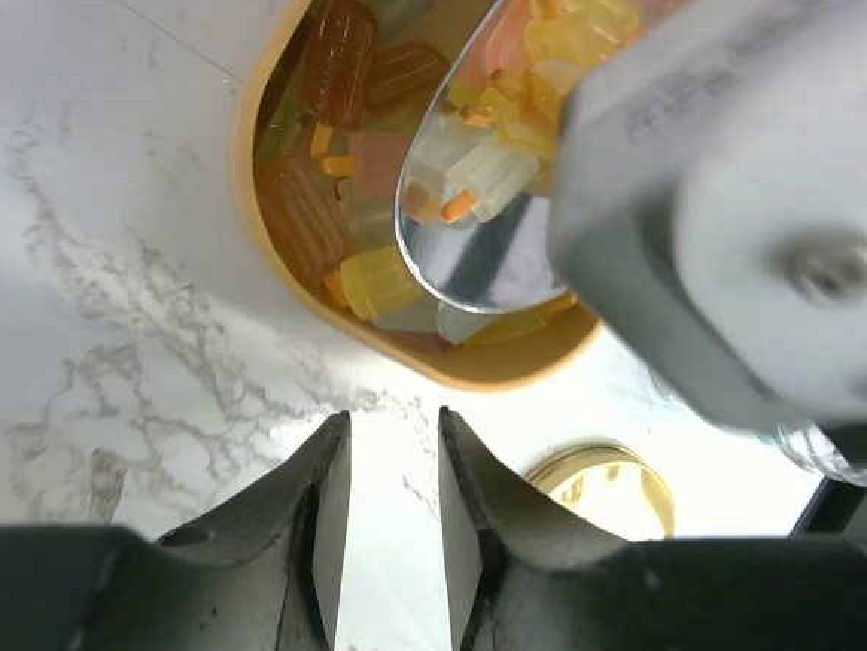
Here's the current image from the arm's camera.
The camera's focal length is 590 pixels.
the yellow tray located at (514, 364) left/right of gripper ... right
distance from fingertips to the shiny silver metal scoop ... 44 millimeters
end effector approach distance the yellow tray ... 14 millimeters
